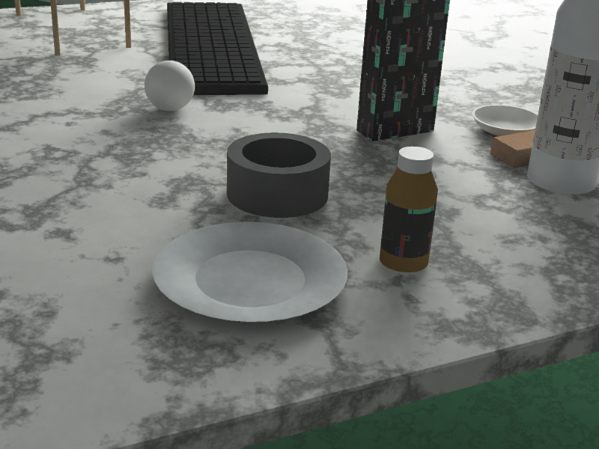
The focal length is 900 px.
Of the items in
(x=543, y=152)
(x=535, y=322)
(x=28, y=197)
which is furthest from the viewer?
(x=543, y=152)

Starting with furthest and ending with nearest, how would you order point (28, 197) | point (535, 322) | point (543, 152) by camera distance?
1. point (543, 152)
2. point (28, 197)
3. point (535, 322)

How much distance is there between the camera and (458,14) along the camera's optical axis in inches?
64.57

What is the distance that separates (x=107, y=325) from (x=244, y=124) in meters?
0.45

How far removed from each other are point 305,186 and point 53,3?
599 millimetres

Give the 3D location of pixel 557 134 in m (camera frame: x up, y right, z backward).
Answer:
(0.095, 0.273, -0.956)

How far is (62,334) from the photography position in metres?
0.70

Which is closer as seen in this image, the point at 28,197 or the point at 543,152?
the point at 28,197

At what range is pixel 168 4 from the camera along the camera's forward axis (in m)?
1.55

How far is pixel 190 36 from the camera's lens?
138.1 centimetres

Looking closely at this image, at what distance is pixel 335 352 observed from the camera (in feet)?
2.30

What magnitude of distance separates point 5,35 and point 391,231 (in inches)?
33.56

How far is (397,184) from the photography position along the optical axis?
0.79 m

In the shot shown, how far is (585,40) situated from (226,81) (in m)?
0.49

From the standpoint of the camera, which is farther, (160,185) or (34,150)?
(34,150)

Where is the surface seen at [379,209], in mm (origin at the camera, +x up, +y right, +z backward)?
(15, 82, -923)

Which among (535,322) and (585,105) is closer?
(535,322)

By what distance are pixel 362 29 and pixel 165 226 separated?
0.77 meters

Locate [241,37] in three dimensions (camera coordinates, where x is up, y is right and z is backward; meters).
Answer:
(0.287, -0.089, -1.385)

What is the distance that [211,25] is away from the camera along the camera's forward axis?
4.712 feet

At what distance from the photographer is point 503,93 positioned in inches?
49.70

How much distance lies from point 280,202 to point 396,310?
190 mm

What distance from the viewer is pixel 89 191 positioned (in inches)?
36.56
